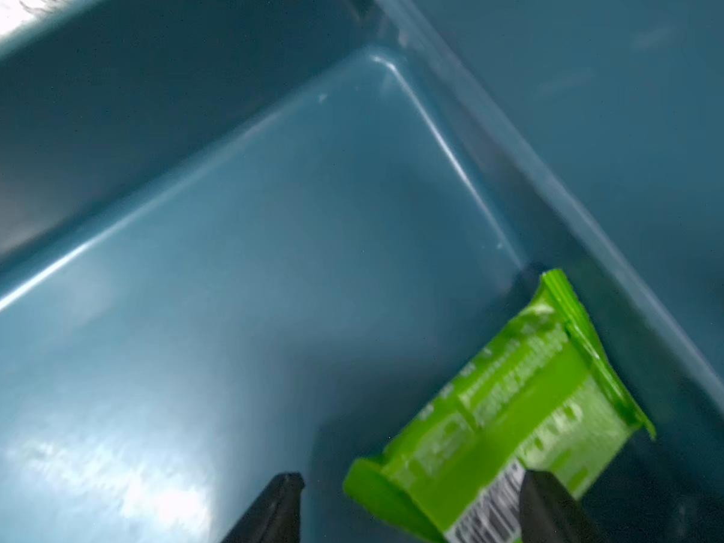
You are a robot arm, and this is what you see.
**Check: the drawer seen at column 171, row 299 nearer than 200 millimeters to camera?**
Yes

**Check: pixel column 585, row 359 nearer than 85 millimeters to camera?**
No

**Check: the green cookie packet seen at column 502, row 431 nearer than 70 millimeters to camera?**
No

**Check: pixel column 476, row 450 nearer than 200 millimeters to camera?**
Yes

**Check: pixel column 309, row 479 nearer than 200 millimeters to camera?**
Yes

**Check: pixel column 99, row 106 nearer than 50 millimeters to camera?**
No

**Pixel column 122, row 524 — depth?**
125 millimeters

